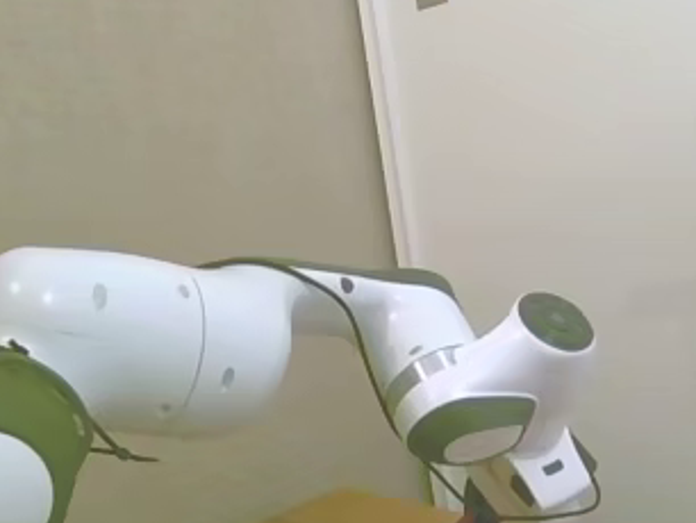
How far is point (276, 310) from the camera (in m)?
0.57
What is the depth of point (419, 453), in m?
0.73
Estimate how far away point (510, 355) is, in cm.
71.6
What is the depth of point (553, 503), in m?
0.81
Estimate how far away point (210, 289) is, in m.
0.55
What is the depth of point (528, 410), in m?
0.73
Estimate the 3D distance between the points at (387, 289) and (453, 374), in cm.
9.9
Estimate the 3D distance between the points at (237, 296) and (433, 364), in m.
0.21
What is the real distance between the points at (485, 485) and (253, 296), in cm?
40.5
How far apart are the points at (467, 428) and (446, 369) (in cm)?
5.1
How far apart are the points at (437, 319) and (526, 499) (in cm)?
19.0
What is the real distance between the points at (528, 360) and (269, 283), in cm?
21.9
